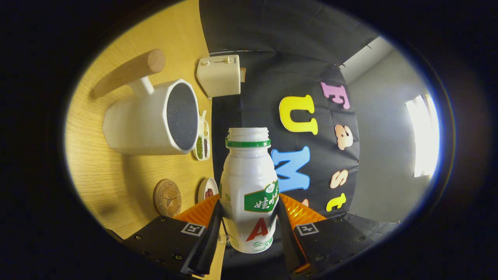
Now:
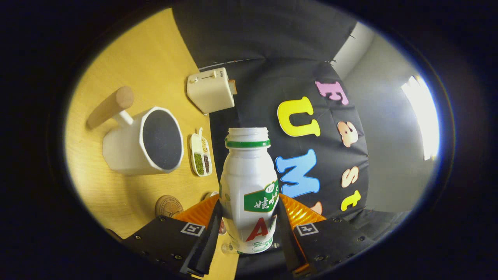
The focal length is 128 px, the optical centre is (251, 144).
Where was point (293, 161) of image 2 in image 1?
[288, 155]
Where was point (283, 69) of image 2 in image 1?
[292, 65]
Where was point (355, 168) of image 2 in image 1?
[345, 172]
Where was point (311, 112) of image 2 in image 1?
[312, 111]
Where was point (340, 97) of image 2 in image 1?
[343, 100]
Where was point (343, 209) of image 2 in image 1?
[328, 210]
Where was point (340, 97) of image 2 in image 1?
[342, 101]
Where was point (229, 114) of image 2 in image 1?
[231, 102]
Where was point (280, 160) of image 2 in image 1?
[275, 152]
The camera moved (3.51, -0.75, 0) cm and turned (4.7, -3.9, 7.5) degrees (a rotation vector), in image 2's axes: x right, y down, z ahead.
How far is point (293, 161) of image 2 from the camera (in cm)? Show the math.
In image 1: (288, 155)
Lens distortion: small
Without the rotation = (288, 155) rotated by (-4.7, 3.9, -7.5) degrees = (300, 160)
Shift in x = 300 − 293 = 7 px, too small to triangulate
Estimated depth ≈ 74.9 cm
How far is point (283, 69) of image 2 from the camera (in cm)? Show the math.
In image 1: (292, 65)
Lens distortion: too large to triangulate
Estimated depth ≈ 88.0 cm
